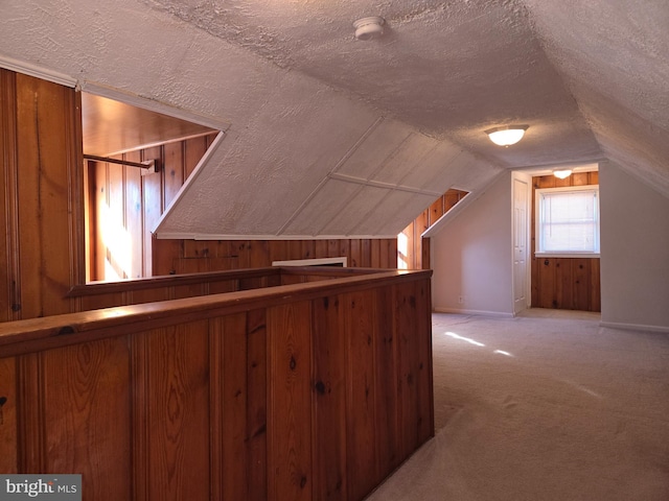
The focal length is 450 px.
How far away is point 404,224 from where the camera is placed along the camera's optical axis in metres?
5.85

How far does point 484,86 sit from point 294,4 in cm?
159

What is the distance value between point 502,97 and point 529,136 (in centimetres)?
146

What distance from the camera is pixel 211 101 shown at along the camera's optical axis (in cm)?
250

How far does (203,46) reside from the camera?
2.19 m

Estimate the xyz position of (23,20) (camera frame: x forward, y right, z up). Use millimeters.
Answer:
(1689, -1155, 856)

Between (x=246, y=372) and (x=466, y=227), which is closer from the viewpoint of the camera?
(x=246, y=372)

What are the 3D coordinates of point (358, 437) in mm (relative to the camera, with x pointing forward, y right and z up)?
(2014, 104, -831)

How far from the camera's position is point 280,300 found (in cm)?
161

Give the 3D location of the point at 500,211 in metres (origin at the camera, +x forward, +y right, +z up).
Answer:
(6.52, 2.37, 0.56)

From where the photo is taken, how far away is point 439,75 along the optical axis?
2.81 m

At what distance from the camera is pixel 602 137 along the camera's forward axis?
13.7 ft

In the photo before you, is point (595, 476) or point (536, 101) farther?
point (536, 101)

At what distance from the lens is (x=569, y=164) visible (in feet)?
19.5

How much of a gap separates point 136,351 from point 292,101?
6.73 ft

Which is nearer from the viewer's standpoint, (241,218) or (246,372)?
(246,372)

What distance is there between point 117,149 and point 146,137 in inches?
24.7

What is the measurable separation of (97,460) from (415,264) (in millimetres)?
6483

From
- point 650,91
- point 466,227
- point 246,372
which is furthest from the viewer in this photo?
point 466,227

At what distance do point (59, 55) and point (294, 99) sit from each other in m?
1.29

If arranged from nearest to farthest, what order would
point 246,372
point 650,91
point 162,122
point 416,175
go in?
1. point 246,372
2. point 650,91
3. point 162,122
4. point 416,175

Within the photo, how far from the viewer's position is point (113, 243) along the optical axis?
3.79m

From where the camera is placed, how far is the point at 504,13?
2039 millimetres
